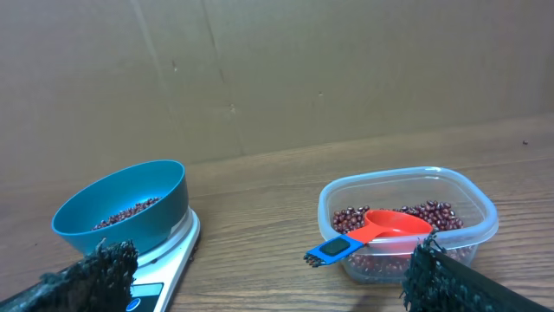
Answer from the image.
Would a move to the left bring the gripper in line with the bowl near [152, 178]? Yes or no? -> Yes
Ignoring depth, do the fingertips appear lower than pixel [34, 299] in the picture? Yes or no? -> No
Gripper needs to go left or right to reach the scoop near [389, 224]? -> right
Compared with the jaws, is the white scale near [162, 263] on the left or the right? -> left
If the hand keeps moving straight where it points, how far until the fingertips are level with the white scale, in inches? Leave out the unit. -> 7.4
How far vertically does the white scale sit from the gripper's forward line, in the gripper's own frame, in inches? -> down by 7.7
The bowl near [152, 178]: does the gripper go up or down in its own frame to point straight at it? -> down
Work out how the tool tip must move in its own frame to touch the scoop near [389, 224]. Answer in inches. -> right by 4.5 / down by 4.3 / forward by 6.2
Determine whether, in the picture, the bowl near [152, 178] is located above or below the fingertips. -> Above
